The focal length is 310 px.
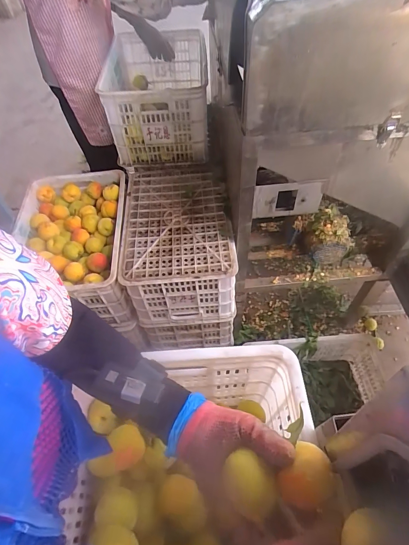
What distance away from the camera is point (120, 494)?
17.96 inches

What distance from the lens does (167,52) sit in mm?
1190

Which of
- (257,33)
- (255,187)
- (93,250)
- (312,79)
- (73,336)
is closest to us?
(73,336)

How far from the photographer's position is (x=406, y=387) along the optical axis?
16.5 centimetres

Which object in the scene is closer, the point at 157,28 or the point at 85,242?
the point at 85,242

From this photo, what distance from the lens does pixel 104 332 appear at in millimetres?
383

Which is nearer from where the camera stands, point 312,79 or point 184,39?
point 312,79

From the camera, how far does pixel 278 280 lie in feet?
3.78

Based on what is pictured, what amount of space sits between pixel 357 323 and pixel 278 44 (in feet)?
4.28

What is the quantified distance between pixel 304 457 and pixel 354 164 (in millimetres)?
737

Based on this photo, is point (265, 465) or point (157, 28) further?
point (157, 28)

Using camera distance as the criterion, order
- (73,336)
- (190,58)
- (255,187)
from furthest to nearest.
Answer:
(190,58)
(255,187)
(73,336)

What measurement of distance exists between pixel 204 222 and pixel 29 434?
82.3 cm

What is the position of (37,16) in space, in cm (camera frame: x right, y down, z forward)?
(-50.3, -77.2, 93.8)

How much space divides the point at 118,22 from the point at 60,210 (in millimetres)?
714

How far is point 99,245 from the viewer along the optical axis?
1030mm

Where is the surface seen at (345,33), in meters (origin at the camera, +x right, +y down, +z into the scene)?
(0.276, -0.468, 0.609)

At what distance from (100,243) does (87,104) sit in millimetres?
514

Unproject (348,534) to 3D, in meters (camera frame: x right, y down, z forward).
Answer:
(0.110, 0.200, 0.238)

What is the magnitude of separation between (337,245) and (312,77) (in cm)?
58.0

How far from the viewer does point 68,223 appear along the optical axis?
1104mm

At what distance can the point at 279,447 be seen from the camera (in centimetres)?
29.0

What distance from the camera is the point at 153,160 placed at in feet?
3.70
